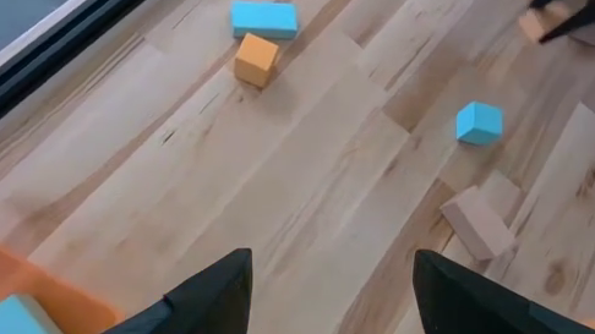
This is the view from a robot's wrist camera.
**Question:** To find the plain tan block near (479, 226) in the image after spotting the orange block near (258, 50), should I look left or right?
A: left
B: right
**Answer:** B

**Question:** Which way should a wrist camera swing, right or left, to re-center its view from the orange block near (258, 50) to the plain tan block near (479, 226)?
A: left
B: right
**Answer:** B

